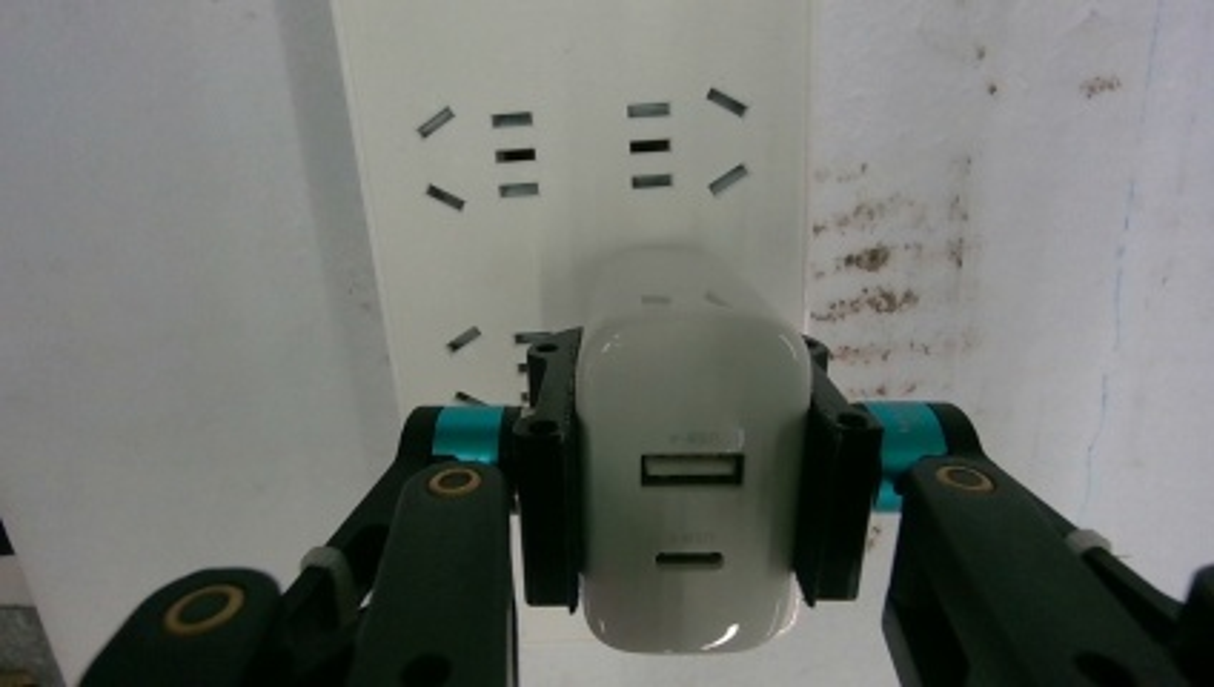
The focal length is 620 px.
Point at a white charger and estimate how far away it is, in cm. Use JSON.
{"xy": [694, 362], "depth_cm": 7.9}
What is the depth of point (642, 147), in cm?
11.6
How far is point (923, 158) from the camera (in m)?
0.141
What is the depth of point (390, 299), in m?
0.126
